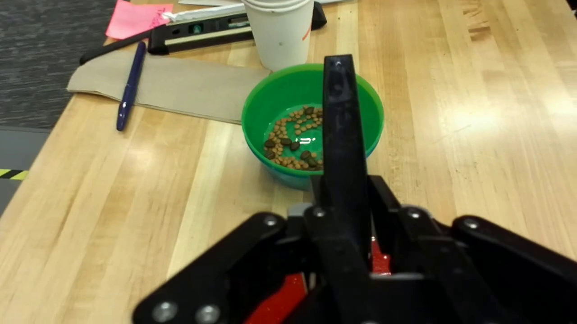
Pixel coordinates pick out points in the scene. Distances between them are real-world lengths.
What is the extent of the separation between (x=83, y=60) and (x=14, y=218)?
0.211 meters

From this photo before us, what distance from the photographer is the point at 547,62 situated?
36.5 cm

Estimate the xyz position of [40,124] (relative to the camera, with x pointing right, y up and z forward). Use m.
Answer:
(-1.309, 0.196, 1.742)

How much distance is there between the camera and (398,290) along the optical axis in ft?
0.292

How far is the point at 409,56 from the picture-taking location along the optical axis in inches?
15.19

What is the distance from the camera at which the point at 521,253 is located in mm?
102

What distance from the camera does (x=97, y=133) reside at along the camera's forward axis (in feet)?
1.174

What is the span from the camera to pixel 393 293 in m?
0.087

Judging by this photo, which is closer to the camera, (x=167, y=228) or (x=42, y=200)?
(x=167, y=228)

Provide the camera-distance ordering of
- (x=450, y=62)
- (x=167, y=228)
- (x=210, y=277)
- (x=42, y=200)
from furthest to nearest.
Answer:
(x=450, y=62) > (x=42, y=200) > (x=167, y=228) > (x=210, y=277)

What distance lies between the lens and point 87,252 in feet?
0.945

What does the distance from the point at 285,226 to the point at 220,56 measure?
0.341m

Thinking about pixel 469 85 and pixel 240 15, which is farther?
pixel 240 15

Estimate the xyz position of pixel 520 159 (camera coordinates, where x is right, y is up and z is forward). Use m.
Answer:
(0.213, 0.003, 0.305)

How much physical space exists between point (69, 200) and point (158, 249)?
0.360 ft

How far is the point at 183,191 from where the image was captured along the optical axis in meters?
0.313

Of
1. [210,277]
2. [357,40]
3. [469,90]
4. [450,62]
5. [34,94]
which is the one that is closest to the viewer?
[210,277]

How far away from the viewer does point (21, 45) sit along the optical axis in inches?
83.72

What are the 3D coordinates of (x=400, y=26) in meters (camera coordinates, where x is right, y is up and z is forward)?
(0.140, 0.171, 0.416)

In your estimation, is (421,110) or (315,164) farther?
(421,110)

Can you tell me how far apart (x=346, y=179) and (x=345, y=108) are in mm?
41

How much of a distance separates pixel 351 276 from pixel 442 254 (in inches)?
1.18

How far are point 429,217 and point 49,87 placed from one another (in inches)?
90.92
